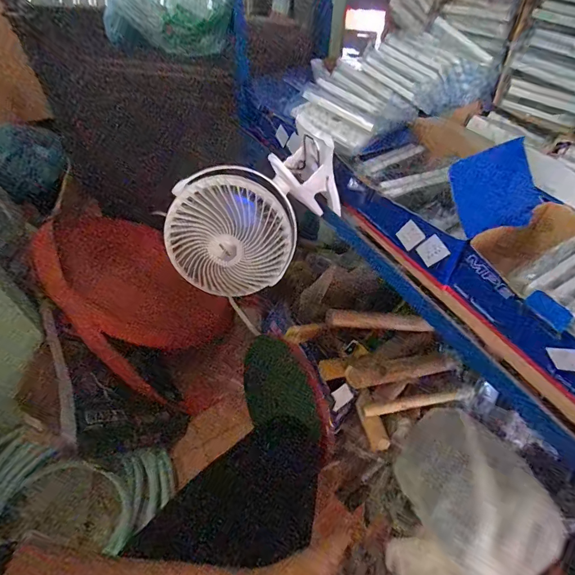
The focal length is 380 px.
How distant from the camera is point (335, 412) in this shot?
797 mm

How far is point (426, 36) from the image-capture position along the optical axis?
2.134 feet

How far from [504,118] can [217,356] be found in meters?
0.925

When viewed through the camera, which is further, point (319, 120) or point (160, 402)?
point (160, 402)

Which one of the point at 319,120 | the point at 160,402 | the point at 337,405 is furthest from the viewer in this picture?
the point at 160,402

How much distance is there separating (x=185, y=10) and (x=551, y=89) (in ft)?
1.769

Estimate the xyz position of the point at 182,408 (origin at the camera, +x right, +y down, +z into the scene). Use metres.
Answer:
(-0.307, 0.352, 1.120)

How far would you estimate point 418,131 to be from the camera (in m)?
0.595

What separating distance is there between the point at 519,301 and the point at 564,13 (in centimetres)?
44.7

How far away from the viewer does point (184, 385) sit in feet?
3.704

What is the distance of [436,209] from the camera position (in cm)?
52.5

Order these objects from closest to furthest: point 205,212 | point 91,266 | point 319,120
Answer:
point 205,212
point 319,120
point 91,266

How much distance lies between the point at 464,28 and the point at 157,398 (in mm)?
1103

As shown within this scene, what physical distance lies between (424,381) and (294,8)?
890 millimetres

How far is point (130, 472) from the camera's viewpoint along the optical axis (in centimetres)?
101.4

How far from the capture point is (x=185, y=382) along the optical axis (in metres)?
1.131

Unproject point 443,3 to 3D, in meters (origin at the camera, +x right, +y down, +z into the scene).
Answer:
(0.270, -0.494, 0.668)

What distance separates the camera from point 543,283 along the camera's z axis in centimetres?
39.2

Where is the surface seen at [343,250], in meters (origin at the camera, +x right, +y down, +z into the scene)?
(0.138, -0.092, 0.949)

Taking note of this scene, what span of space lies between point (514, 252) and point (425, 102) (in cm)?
27.5

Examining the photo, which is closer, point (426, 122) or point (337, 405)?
point (426, 122)

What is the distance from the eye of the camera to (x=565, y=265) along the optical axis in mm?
413

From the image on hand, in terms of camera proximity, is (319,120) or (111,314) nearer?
(319,120)
